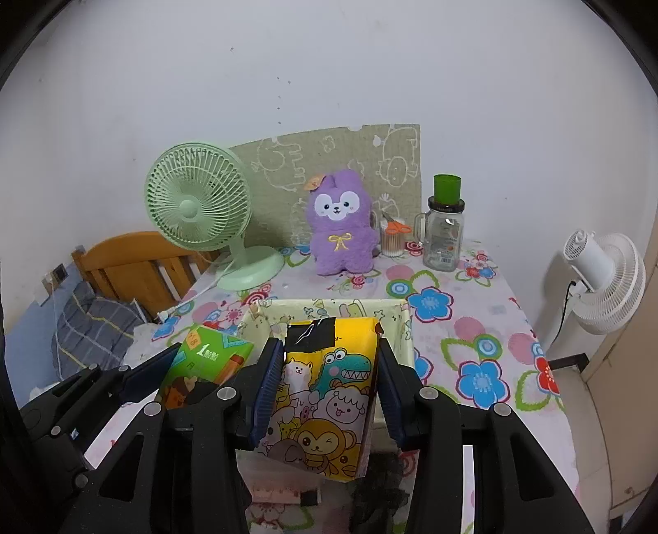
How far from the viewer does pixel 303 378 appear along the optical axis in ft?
0.347

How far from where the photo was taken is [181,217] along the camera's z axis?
14.91 inches

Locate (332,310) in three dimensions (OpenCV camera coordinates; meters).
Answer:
(0.006, 0.035, 0.305)

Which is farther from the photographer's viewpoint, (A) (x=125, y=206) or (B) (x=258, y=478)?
(A) (x=125, y=206)

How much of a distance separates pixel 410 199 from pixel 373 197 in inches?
3.44

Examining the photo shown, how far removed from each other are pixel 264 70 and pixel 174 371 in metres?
0.589

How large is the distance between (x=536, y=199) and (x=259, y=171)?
2.323ft

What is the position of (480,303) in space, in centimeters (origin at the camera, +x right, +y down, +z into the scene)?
(26.9, 3.9, 38.5)

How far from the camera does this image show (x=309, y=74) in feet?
1.320

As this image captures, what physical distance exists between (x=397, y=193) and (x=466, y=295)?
278 millimetres

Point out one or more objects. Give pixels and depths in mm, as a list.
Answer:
- tabletop (473, 329): 343 mm
- yellow cartoon tissue pack (325, 399): 97 mm

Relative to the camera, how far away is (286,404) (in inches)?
4.03

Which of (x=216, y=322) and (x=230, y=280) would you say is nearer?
(x=216, y=322)

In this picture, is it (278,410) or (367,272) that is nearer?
(278,410)

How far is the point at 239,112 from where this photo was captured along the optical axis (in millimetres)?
465

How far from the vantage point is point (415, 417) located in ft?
0.225

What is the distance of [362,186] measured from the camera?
1.677 ft

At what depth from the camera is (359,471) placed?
0.083 m
